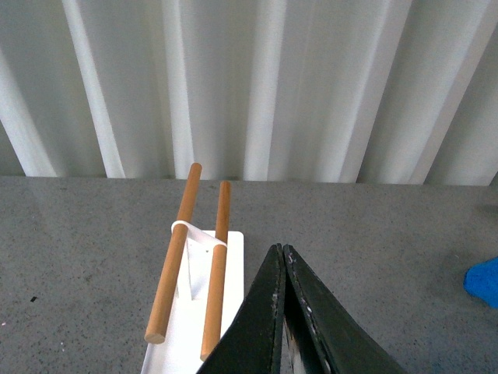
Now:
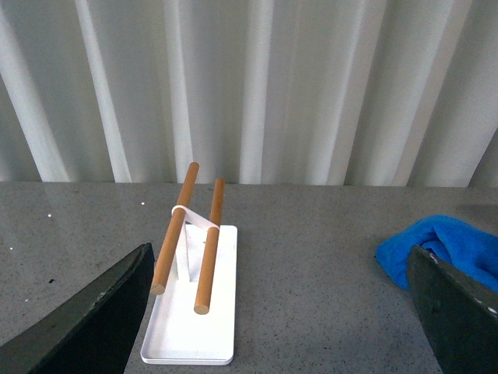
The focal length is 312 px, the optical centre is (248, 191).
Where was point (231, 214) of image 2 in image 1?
[236, 217]
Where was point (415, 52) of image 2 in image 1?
[447, 36]
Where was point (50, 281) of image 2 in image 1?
[33, 299]
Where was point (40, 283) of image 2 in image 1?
[20, 301]
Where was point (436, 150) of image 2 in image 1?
[459, 146]
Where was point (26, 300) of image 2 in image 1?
[4, 323]
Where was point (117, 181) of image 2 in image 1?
[109, 176]
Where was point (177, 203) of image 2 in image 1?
[178, 217]
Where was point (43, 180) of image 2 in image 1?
[27, 174]
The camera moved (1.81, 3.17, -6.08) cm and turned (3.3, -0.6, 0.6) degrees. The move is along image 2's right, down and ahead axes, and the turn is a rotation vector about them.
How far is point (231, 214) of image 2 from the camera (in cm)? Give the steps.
Match in image 1: (236, 217)
Lens distortion: small
With the camera's turn undone = (236, 217) rotated by (-3.3, 0.6, -0.6) degrees = (240, 235)
Disparity in y = 235 - 214 = 21 px
Pixels from centre = 235 - 191 = 44 px
Depth = (focal length * move down - pixels from centre * move ahead) / disparity = (312 * 3.17 - 44 * (-6.08)) / 21 = (989.04 - (-267.52)) / 21 = 1256.56 / 21 = 59.8 cm
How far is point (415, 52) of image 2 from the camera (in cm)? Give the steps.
Match in image 1: (447, 36)
Lens distortion: small
With the camera's turn undone = (447, 36) rotated by (-3.3, 0.6, -0.6) degrees = (445, 55)
Disparity in x = 445 - 415 = 30 px
Pixels from centre = 445 - 248 = 197 px
Depth = (focal length * move right - pixels from centre * move ahead) / disparity = (312 * 1.81 - 197 * (-6.08)) / 30 = (564.72 - (-1197.76)) / 30 = 1762.48 / 30 = 58.7 cm
